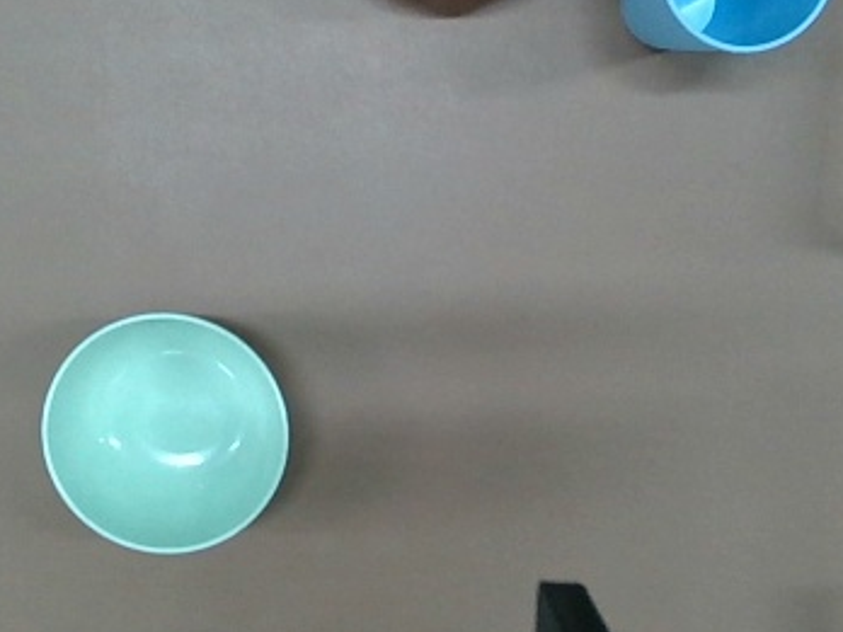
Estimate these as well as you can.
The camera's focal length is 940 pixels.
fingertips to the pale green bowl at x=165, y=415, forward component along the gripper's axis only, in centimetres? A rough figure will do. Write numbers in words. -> thirty-nine centimetres
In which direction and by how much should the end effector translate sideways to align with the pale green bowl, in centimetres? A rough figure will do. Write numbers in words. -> left eight centimetres
